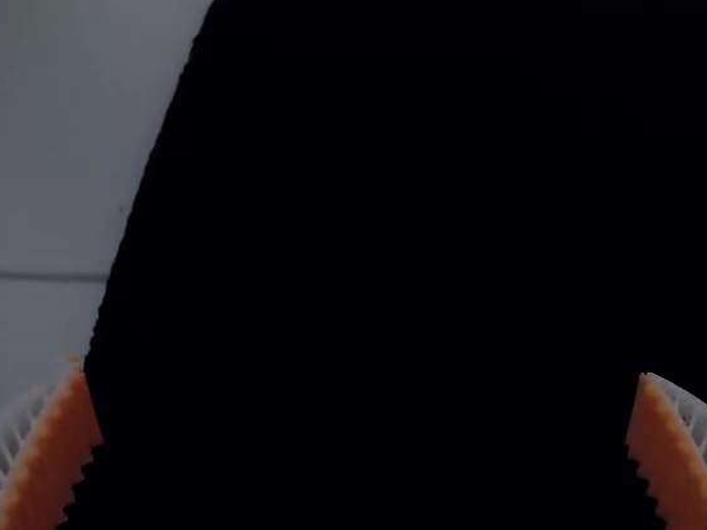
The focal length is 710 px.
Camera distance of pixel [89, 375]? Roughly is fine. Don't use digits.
twenty-six centimetres

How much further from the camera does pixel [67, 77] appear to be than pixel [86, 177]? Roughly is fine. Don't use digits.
six centimetres

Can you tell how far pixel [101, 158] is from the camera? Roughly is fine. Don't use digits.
thirty-six centimetres

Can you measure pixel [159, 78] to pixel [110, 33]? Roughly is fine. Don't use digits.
eight centimetres

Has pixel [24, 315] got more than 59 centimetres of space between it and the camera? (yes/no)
no

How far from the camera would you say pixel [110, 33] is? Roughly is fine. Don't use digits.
forty-four centimetres

